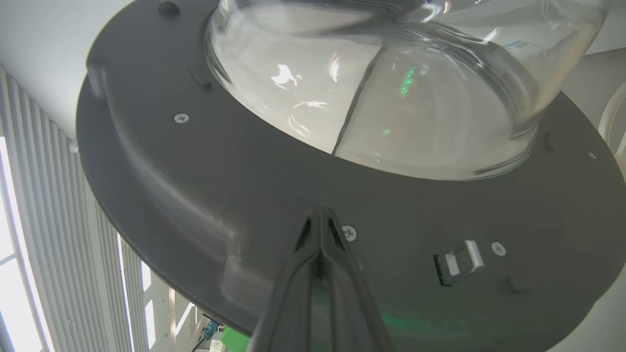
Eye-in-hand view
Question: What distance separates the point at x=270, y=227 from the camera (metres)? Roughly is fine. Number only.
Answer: 0.11

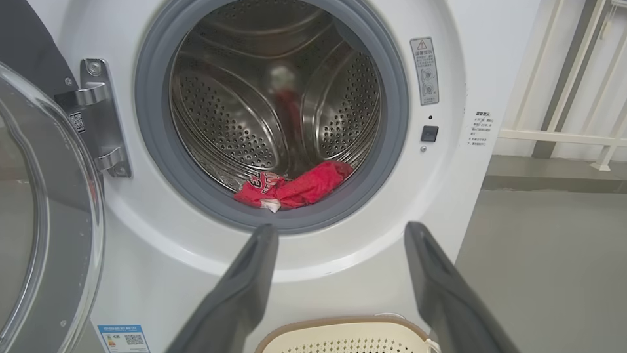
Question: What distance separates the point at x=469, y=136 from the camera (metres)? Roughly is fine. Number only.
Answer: 0.43

